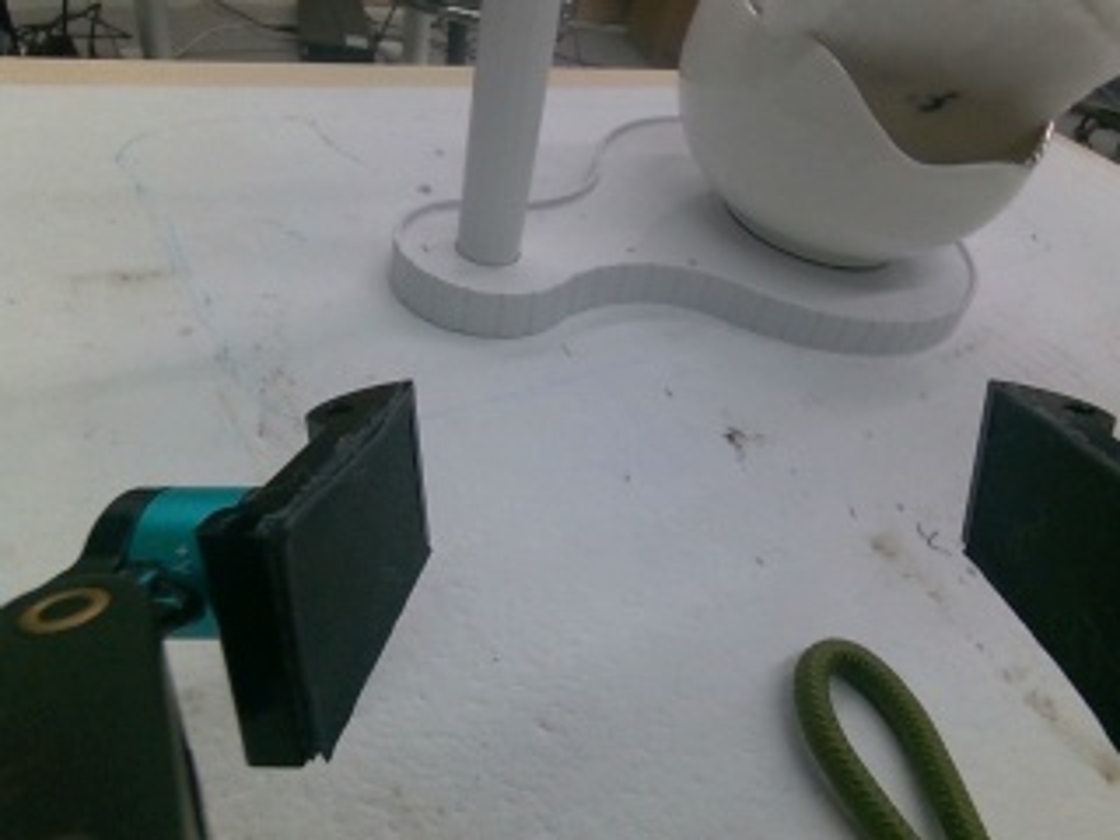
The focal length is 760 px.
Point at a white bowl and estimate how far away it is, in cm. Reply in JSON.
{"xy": [827, 190], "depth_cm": 25.0}
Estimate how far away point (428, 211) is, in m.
0.25
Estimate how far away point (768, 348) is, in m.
0.27
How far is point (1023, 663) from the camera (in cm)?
18.8
